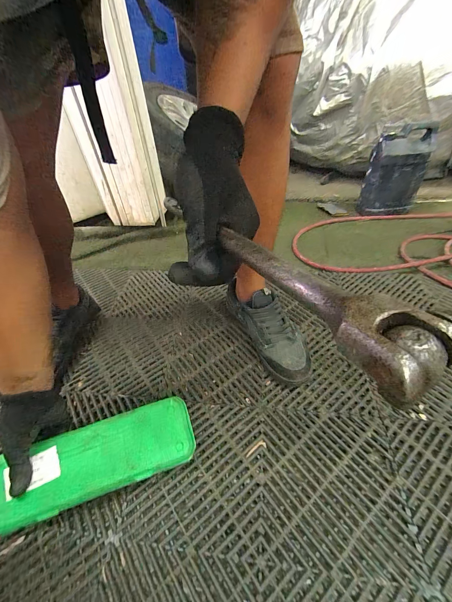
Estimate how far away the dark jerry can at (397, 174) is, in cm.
91.7
